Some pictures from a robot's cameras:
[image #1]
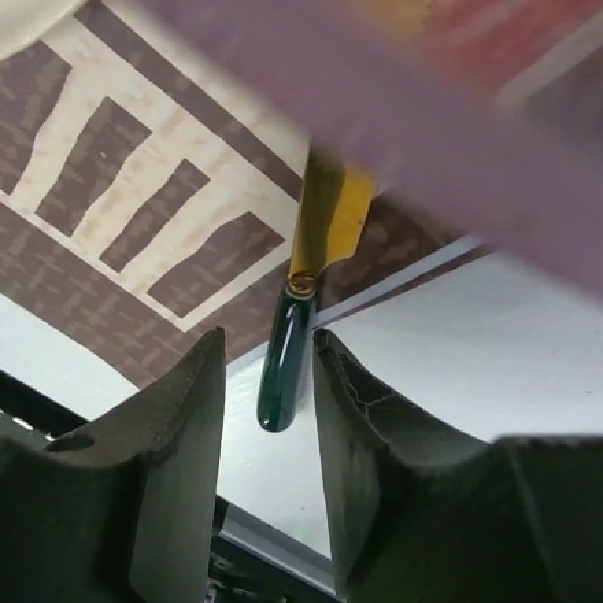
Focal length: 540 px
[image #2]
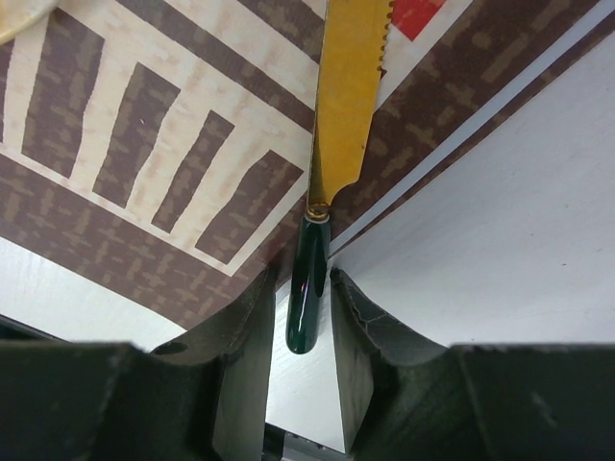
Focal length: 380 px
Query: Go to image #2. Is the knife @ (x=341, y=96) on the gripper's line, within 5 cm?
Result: No
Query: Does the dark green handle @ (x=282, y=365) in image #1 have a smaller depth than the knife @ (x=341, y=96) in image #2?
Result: No
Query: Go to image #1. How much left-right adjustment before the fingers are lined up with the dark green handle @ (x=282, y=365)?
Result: Right: 0.4 cm
